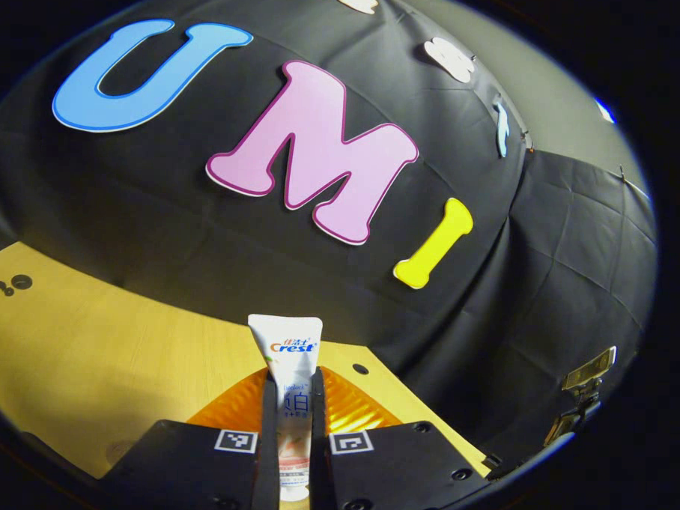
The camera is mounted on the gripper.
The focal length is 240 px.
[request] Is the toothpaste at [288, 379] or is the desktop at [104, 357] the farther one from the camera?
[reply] The desktop
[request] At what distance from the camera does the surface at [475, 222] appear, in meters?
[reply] 0.641 m
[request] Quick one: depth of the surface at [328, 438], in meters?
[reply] 0.064 m
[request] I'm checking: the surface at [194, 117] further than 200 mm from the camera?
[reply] Yep
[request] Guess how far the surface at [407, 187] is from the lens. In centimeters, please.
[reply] 51.3 cm
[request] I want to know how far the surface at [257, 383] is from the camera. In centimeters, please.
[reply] 10.6 cm
